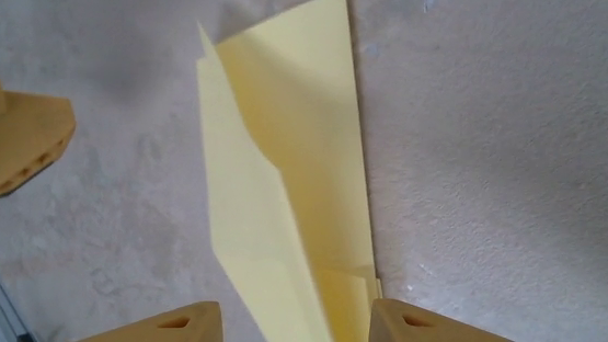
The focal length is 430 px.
The three-part move needed to put the fingertips on the paper located at (278,95) is 1 centimetre to the left, 2 centimetres up and 10 centimetres forward.
